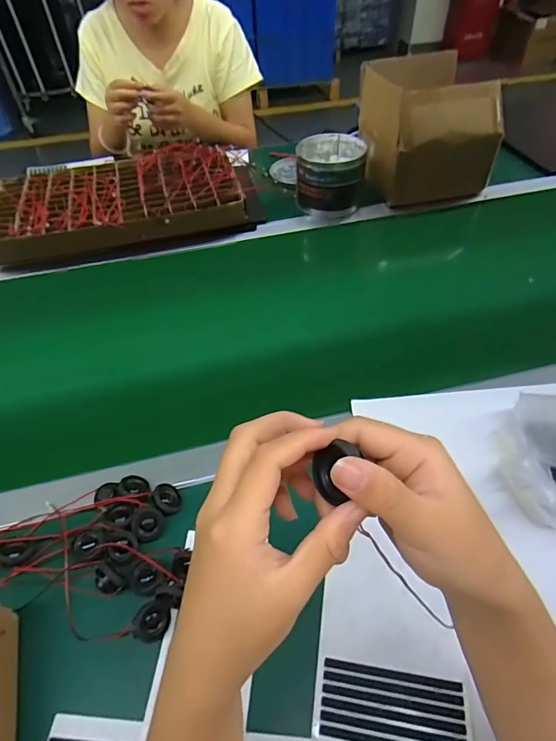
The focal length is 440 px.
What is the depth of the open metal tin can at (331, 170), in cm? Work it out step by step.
Edge pixels: (331, 132), (331, 219)
Physical size ≈ 16.3 cm
Size in the image = 219 − 132 = 87 px
Depth = focal length × physical size ÷ size in the image = 440 × 16.3 ÷ 87 = 82.4 cm
